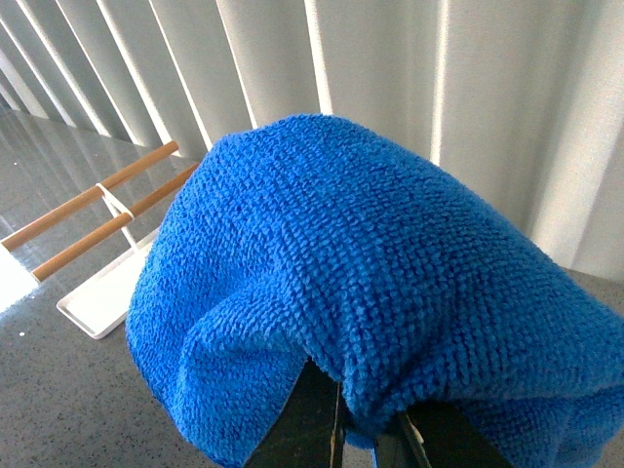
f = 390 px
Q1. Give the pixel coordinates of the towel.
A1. <370, 283>

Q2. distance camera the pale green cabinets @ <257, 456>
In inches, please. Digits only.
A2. no pale green cabinets in view

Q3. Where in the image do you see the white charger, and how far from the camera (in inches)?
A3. not in view

